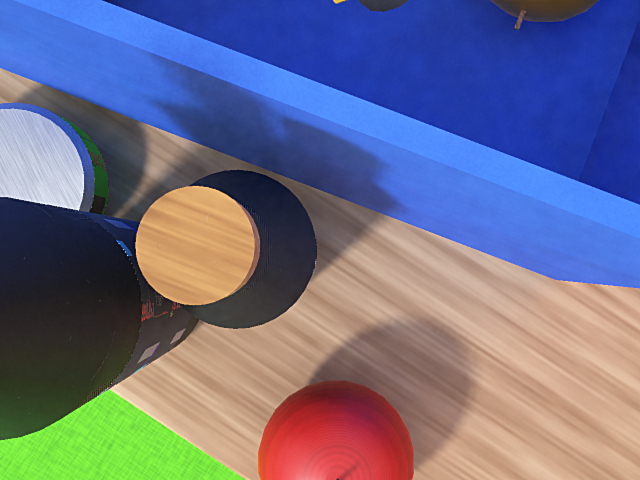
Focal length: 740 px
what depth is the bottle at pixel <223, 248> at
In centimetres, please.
Estimated at 18.7 centimetres.
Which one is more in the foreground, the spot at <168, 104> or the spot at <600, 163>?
The spot at <168, 104> is closest.
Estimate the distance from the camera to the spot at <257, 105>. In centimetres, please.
I'd say 21.8 centimetres.
